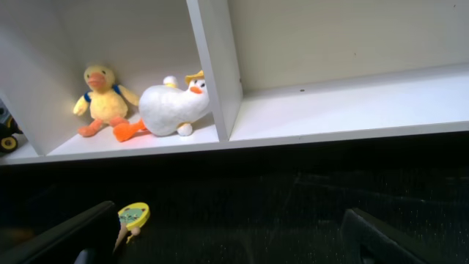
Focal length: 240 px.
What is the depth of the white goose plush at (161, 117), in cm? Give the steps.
True size ≈ 7.4 cm
Endpoints: (156, 86), (164, 135)
Apparent size = √((164 − 156)² + (135 − 86)²) = 50 px
Distance = focal length × true size ÷ apparent size = 240 × 7.4 ÷ 50 = 35.5 cm
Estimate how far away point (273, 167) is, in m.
0.394
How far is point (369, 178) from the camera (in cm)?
33.5
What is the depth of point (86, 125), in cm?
46.7
